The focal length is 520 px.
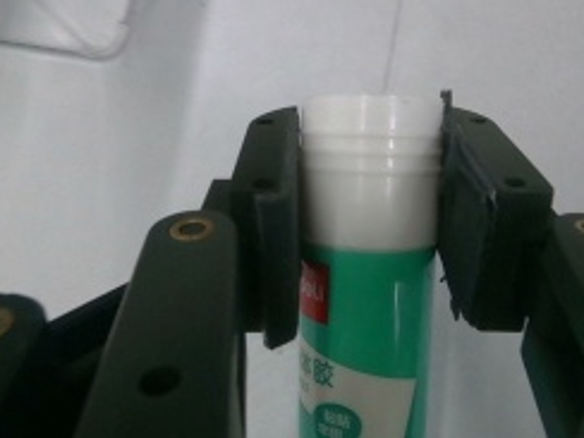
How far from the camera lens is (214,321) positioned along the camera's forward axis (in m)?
0.063

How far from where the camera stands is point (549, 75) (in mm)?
147

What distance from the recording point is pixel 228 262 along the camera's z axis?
2.88 inches

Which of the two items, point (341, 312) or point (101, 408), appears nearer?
point (101, 408)

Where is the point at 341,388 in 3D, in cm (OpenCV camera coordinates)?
(1.0, 3.4, 10.4)

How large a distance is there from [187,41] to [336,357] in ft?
0.369

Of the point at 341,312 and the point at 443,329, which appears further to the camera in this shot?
the point at 443,329

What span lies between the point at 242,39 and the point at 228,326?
0.122 meters

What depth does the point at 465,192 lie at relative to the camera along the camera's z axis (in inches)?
3.45

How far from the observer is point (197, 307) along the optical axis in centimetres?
6.5

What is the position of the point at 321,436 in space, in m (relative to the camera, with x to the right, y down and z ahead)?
(0.006, 0.044, 0.107)

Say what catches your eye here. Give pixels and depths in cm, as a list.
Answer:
- green glue stick (367, 321): 10.0 cm

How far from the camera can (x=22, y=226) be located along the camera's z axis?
163mm

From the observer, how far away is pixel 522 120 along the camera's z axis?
0.146 m

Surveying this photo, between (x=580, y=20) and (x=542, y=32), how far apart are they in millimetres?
12

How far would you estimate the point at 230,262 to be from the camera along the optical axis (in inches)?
2.88

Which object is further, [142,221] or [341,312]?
[142,221]

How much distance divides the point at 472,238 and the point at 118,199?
11.2cm
